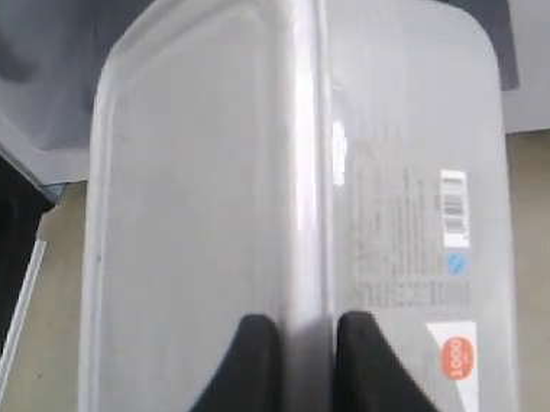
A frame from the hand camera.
Prompt: Tell which is farther away: the container seen at x=282, y=223 or the spot at x=41, y=376.
Response: the spot at x=41, y=376

Prompt: Tell which is farther away: the spot at x=316, y=158 or the spot at x=62, y=15.
Response: the spot at x=62, y=15

Prompt: Tell which is farther away: the spot at x=322, y=344 or the spot at x=2, y=10.
Response: the spot at x=2, y=10

